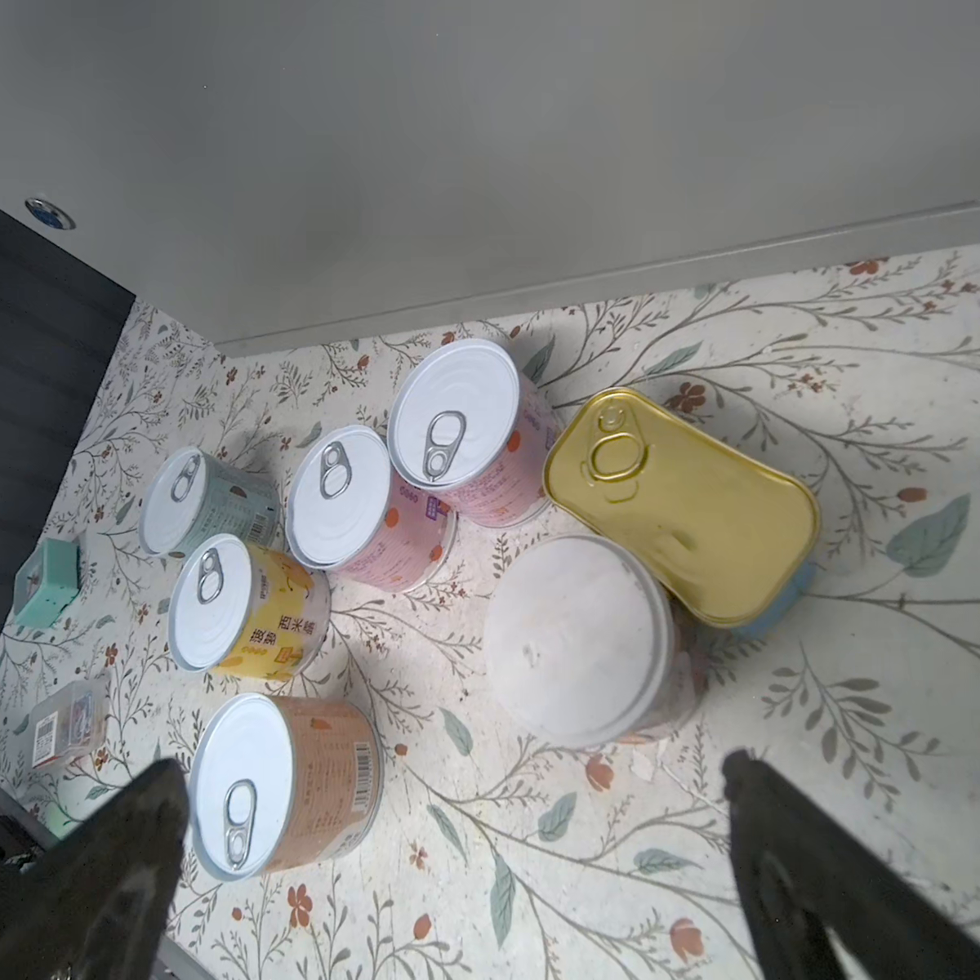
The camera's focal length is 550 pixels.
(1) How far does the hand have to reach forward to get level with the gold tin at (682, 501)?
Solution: Around 5 inches to go.
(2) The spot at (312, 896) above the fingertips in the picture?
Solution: No.
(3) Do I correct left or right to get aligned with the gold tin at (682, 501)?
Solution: The gold tin at (682, 501)? right.
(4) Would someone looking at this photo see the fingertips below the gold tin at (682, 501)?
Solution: Yes.
